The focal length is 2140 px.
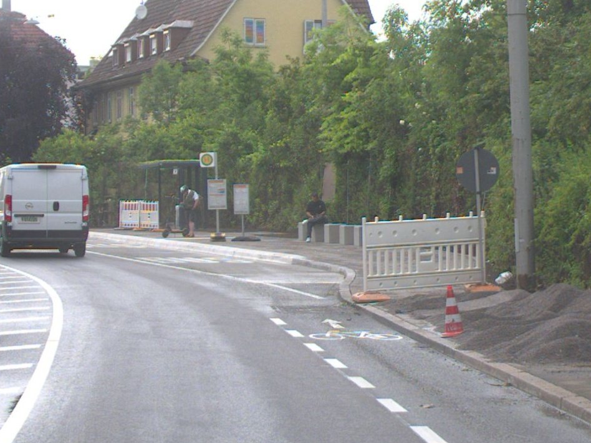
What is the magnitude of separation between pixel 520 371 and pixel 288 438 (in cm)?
491

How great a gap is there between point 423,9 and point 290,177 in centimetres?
2309

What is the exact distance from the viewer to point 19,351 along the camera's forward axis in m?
20.5

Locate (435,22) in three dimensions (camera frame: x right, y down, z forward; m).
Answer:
(3.48, -4.90, 52.97)

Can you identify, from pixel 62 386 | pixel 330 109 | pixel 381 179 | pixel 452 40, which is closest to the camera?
pixel 62 386

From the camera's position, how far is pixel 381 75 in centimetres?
5707

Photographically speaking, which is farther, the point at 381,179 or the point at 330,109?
the point at 330,109

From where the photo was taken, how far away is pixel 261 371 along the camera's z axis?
1858 cm

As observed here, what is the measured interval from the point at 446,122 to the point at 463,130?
4.30 ft

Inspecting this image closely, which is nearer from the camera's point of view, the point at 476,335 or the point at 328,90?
the point at 476,335

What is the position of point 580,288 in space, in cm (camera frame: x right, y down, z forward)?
(311, 72, 2331)

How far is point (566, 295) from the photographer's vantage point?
2347 centimetres

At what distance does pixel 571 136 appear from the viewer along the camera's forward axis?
29.5m

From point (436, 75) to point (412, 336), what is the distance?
90.6 ft

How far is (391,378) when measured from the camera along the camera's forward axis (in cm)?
1806

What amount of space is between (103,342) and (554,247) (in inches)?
336

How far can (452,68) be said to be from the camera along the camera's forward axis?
46112mm

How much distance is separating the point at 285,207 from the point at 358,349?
53814mm

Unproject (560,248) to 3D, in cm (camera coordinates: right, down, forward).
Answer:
(349, 36, 2814)

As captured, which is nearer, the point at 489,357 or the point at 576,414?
the point at 576,414

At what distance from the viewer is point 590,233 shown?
2597 centimetres

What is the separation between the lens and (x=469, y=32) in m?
44.9

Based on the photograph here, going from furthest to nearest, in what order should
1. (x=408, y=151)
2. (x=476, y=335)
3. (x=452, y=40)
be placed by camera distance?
(x=408, y=151) → (x=452, y=40) → (x=476, y=335)
